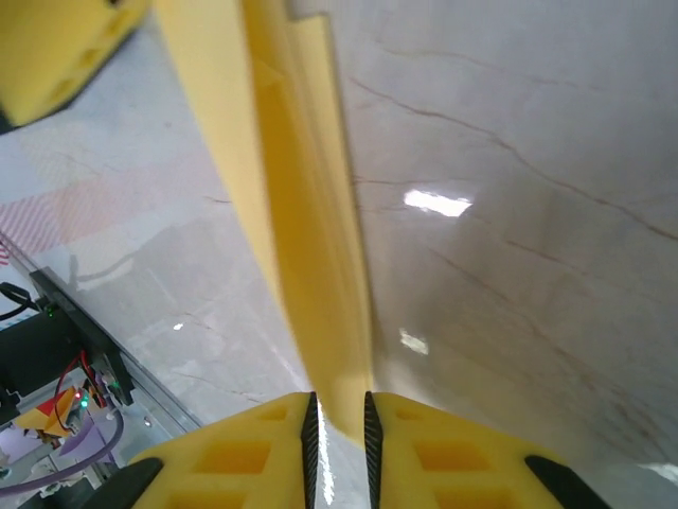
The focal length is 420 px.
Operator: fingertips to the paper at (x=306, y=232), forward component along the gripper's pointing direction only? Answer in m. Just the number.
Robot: 0.022
